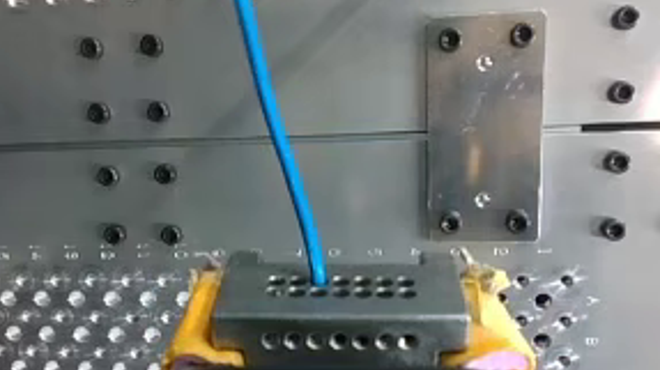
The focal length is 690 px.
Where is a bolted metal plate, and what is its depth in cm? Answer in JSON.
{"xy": [486, 127], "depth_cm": 33.3}
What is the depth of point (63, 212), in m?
0.362
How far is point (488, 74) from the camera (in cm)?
32.7
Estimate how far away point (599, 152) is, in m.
0.330
